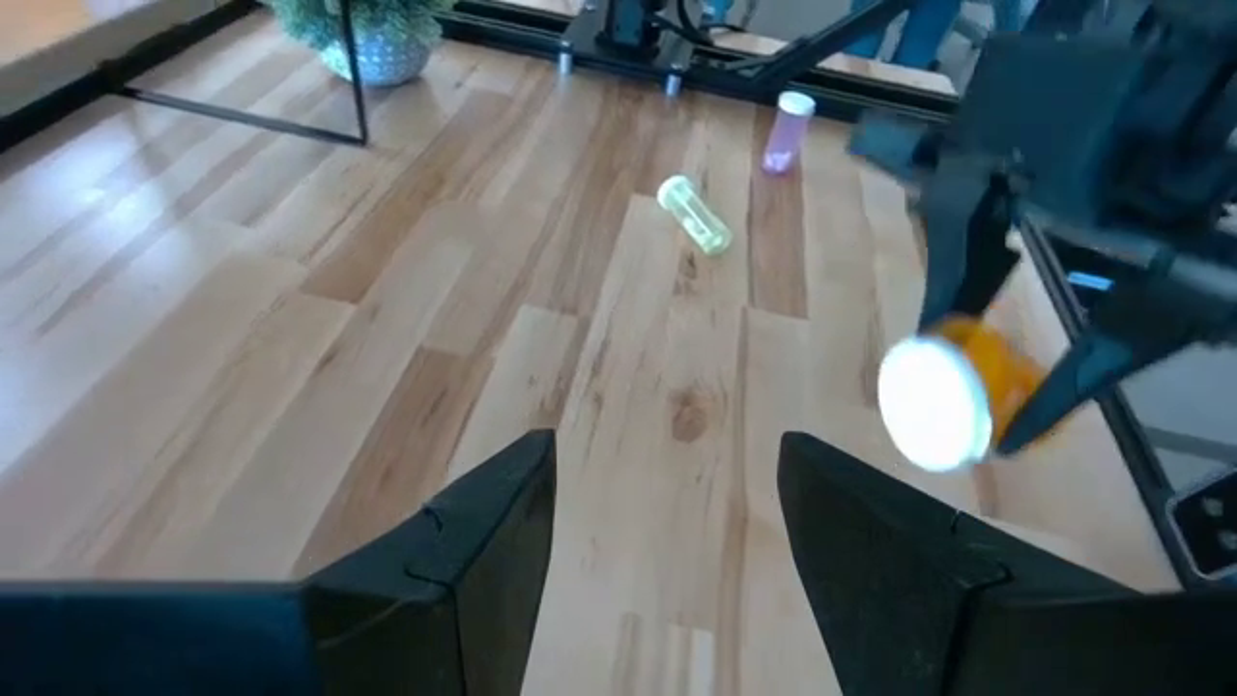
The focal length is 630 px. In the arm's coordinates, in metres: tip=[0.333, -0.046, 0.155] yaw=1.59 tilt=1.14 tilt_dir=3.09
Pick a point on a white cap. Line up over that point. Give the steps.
White cap: at (930, 385)
Where the gripper would land: below the picture
Error right in the picture: about 0.123 m
Error up in the picture: about 0.102 m
Picture right, in the arm's axes = (cos(yaw), sin(yaw)) = (cos(1.59), sin(1.59)) = (-0.019, 1.000)
Picture up, in the arm's axes = (-sin(yaw), cos(yaw)) = (-1.000, -0.019)
Move = error right * picture right + error up * picture up = 0.123 * (-0.019, 1.000) + 0.102 * (-1.000, -0.019) = (-0.104, 0.121) m
Target = tip + move = (0.333, -0.046) + (-0.104, 0.121) = (0.229, 0.075) m
Length of the move = sqrt((-0.104)^2 + 0.121^2) = 0.160 m
Lined up before moving (within 0.02 m)? 0.160 >= 0.02, so no
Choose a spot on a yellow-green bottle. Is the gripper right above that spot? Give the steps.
Yellow-green bottle: at (681, 202)
Where the gripper would land: below the picture
Error right in the picture: about 0.051 m
Error up in the picture: about 0.329 m
Picture right, in the arm's axes = (cos(yaw), sin(yaw)) = (cos(1.59), sin(1.59)) = (-0.019, 1.000)
Picture up, in the arm's axes = (-sin(yaw), cos(yaw)) = (-1.000, -0.019)
Move = error right * picture right + error up * picture up = 0.051 * (-0.019, 1.000) + 0.329 * (-1.000, -0.019) = (-0.330, 0.045) m
Target = tip + move = (0.333, -0.046) + (-0.330, 0.045) = (0.003, -0.001) m
Length of the move = sqrt((-0.330)^2 + 0.045^2) = 0.333 m
Lined up (within 0.02 m)? 0.333 >= 0.02, so no
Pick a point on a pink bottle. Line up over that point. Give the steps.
Pink bottle: at (797, 107)
Where the gripper would land: below the picture
Error right in the picture: about 0.139 m
Error up in the picture: about 0.410 m
Picture right, in the arm's axes = (cos(yaw), sin(yaw)) = (cos(1.59), sin(1.59)) = (-0.019, 1.000)
Picture up, in the arm's axes = (-sin(yaw), cos(yaw)) = (-1.000, -0.019)
Move = error right * picture right + error up * picture up = 0.139 * (-0.019, 1.000) + 0.410 * (-1.000, -0.019) = (-0.413, 0.131) m
Target = tip + move = (0.333, -0.046) + (-0.413, 0.131) = (-0.080, 0.085) m
Length of the move = sqrt((-0.413)^2 + 0.131^2) = 0.433 m
Lined up before moving (within 0.02 m)? 0.433 >= 0.02, so no
